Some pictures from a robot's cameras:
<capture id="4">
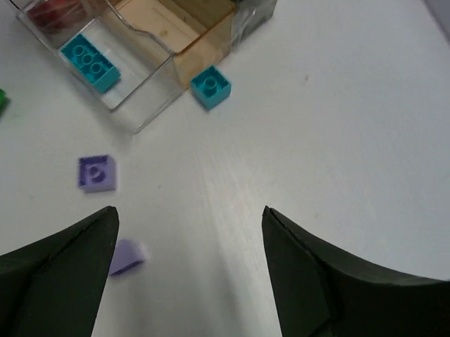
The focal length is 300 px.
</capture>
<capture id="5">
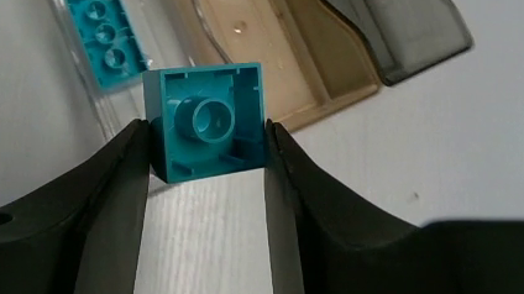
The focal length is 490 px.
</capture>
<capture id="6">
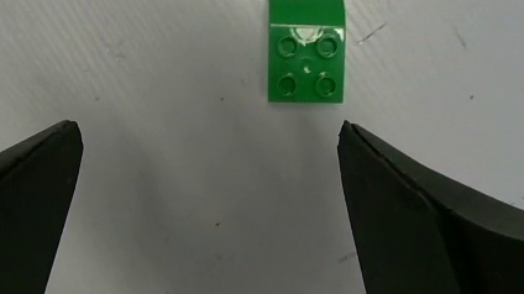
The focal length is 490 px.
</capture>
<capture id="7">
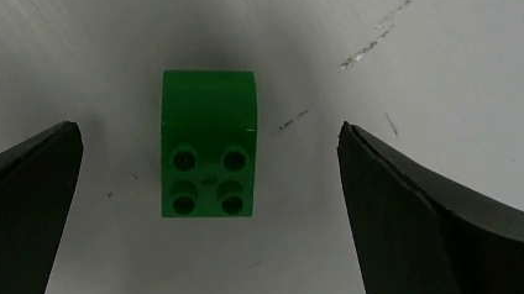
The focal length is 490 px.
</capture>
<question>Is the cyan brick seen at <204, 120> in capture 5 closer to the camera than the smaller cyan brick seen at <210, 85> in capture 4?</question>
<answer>Yes</answer>
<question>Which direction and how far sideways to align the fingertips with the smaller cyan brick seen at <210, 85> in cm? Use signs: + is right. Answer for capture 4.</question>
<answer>1.3</answer>
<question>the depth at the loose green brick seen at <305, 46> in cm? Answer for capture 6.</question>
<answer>19.9</answer>
